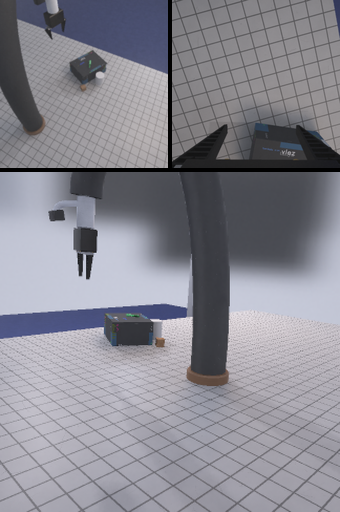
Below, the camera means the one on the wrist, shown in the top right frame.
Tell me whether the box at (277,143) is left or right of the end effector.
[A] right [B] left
A
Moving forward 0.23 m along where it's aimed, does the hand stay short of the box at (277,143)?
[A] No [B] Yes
A
